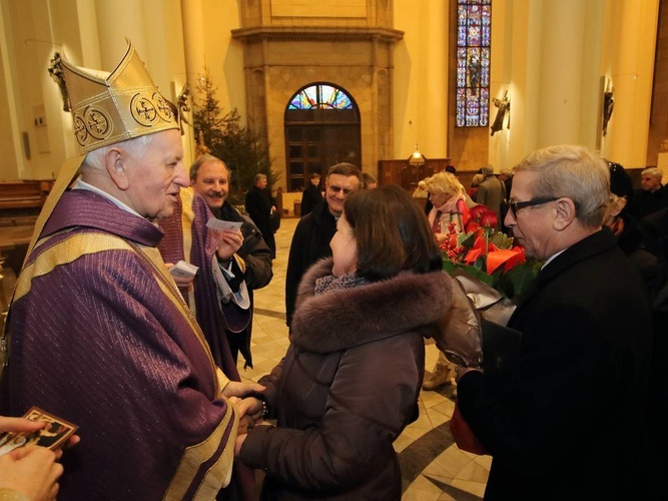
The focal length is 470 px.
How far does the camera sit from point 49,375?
106 cm

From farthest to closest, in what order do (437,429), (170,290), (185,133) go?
(185,133)
(437,429)
(170,290)

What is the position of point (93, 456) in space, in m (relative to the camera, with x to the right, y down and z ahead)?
(-0.55, 0.47, 1.08)

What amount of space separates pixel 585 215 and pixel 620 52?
10.6m

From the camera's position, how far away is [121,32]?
6.14 metres

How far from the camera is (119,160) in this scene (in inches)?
48.4

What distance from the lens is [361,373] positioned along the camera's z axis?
46.7 inches

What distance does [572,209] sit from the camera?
4.33 feet

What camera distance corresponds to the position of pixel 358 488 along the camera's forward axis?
1.30 metres

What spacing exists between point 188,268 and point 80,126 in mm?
777

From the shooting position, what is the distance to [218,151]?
12.1 m

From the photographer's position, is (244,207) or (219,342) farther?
(244,207)

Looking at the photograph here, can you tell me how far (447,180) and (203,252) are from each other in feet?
9.23

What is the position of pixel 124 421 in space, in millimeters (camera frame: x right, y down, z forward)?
(-470, 384, 1064)

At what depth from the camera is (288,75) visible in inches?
611

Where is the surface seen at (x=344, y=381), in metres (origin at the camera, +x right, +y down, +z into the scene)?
(0.03, 0.33, 1.20)

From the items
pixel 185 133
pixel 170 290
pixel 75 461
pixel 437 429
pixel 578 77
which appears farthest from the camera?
pixel 185 133

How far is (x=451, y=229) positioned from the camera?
7.72 ft

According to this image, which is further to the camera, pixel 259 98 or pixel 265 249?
pixel 259 98

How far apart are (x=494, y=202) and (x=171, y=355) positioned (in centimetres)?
694

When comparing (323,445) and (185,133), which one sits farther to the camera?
(185,133)

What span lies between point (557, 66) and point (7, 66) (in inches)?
363

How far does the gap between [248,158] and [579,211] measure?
11.8 meters
